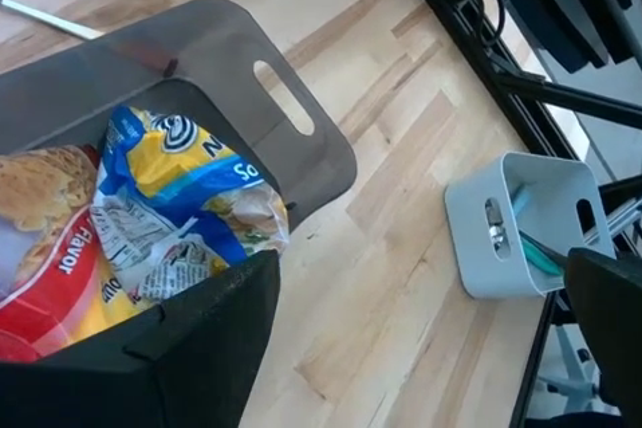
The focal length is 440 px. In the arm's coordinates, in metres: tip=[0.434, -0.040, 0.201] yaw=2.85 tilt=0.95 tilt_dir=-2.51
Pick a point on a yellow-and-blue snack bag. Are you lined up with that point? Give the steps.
Yellow-and-blue snack bag: pixel (188, 208)
Where the gripper would land if it went straight down: (172, 316)
Error right in the image ≈ -0.028 m (measured parallel to the ground, though from here the point appears right of the landing spot)
Error up in the image ≈ 0.038 m
Image right, in the arm's axes = (cos(yaw), sin(yaw)) = (cos(2.85), sin(2.85)) = (-0.958, 0.287)
Image up, in the arm's axes = (-sin(yaw), cos(yaw)) = (-0.287, -0.958)
Move = error right × image right + error up × image up = -0.028 × (-0.958, 0.287) + 0.038 × (-0.287, -0.958) = (0.016, -0.044) m
New position = tip + move = (0.434, -0.040) + (0.016, -0.044) = (0.450, -0.084) m
Distance to move = √(0.016² + (-0.044)²) = 0.047 m
Lined up (within 0.02 m)? 0.047 ≥ 0.02, so no
